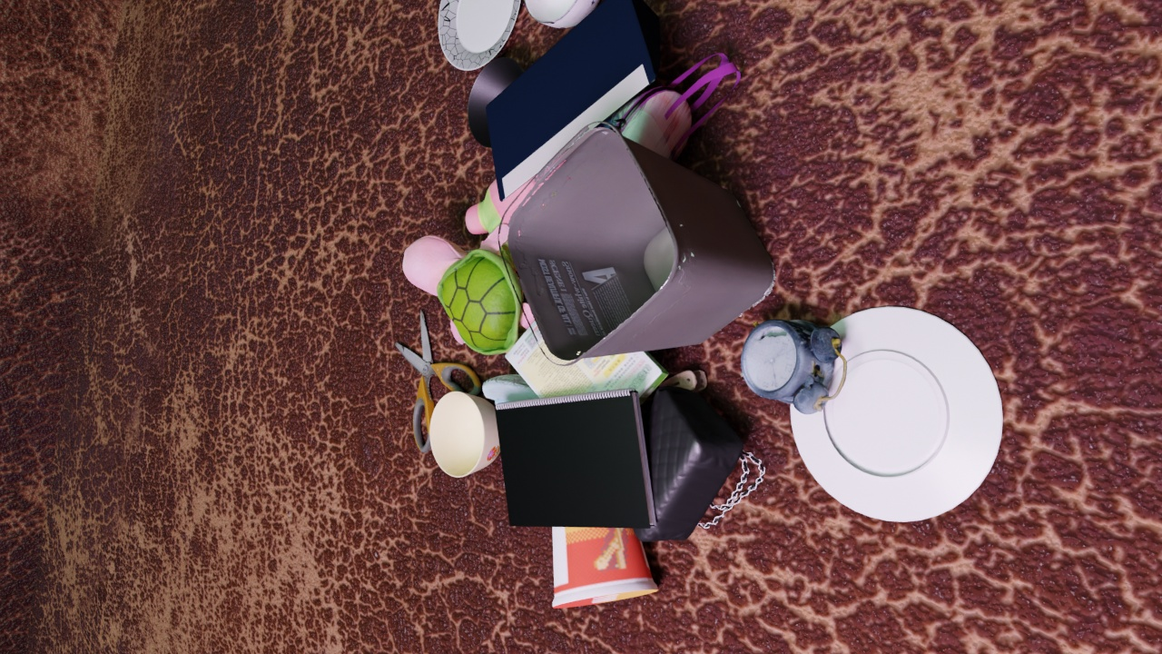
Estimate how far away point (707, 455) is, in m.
0.880
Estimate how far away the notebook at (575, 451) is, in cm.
94.8
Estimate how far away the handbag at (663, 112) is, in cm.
93.5
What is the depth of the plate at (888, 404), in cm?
81.1
